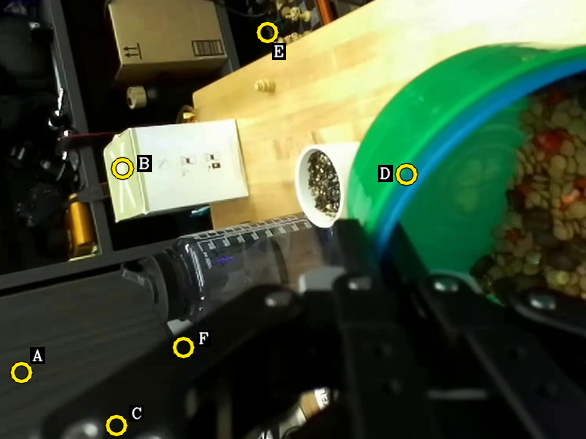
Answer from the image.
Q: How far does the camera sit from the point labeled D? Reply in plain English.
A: In camera coordinates, the point labeled D has a depth of 15.3cm.
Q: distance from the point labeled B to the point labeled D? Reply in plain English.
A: The estimated distance from the point labeled D to the point labeled B is 69.9cm.
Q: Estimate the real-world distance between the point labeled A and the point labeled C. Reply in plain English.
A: The point labeled C lies at a distance from the point labeled A of about 111.2cm.
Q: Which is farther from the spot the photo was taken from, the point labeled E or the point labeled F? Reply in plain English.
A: Of the point labeled E and the point labeled F, the one sitting further away is the point labeled E.
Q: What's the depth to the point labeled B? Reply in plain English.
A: The z-distance from the camera to the point labeled B is 79.5cm.
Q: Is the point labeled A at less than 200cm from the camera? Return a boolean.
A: True
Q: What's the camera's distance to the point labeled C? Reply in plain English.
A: The camera sees the point labeled C at a depth of 8.4cm.
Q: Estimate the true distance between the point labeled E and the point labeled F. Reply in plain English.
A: A string stretched from the point labeled E to the point labeled F would measure 171.0cm.
